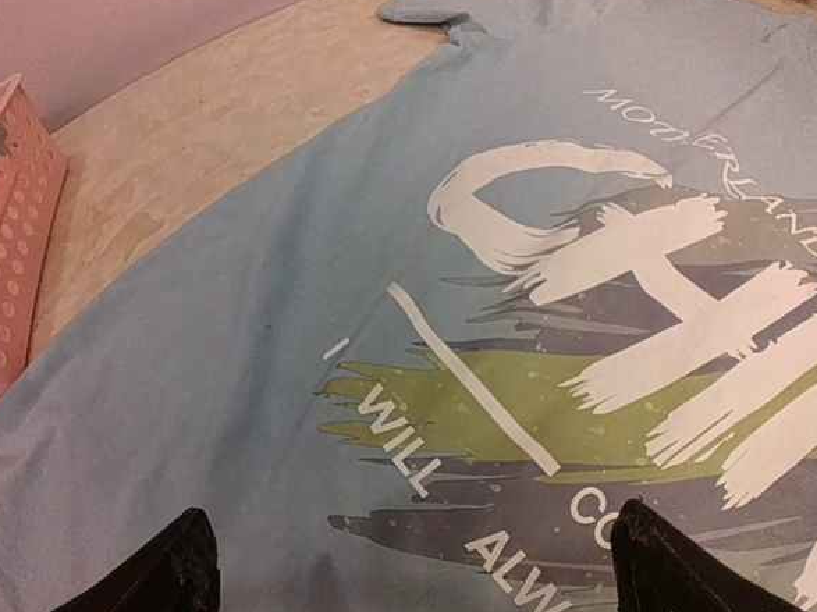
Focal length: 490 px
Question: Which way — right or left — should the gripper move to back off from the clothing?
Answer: left

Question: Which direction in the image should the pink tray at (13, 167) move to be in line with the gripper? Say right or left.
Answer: right

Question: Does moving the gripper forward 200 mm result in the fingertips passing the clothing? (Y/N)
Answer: Y

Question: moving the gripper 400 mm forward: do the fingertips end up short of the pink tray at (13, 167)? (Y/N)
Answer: N

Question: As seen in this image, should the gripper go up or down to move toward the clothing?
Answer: up

